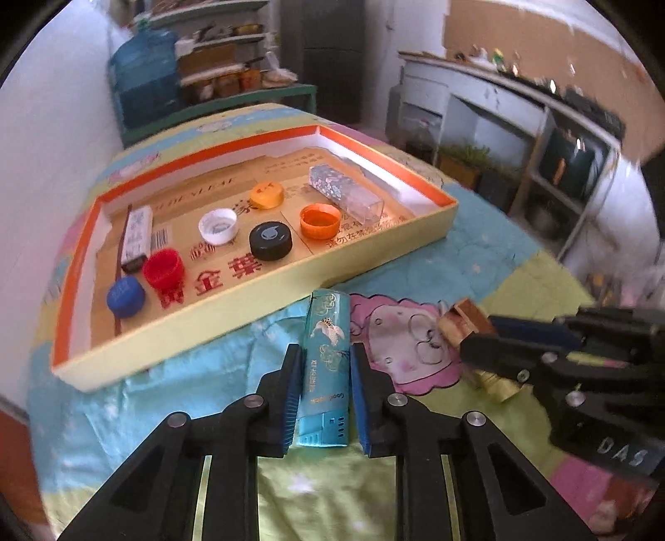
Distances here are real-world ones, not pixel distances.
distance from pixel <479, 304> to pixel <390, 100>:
1.96 meters
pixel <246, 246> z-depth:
0.18 meters
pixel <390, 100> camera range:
1.50 meters
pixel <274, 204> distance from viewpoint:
0.21 meters
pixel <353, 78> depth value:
1.69 meters
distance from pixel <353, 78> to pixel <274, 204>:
2.28 meters
